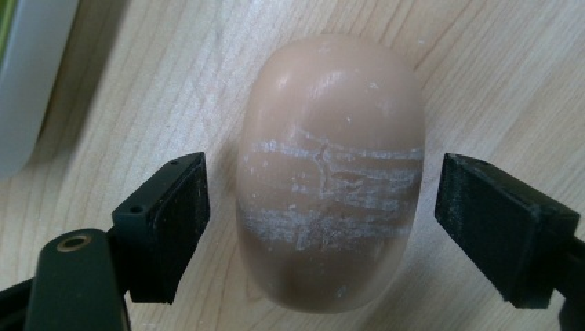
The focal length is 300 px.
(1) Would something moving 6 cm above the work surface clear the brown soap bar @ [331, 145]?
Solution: Yes.
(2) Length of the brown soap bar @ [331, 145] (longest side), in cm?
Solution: 8.7
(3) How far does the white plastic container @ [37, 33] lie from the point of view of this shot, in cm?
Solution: 8.2
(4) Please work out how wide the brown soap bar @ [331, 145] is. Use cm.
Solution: 5.5
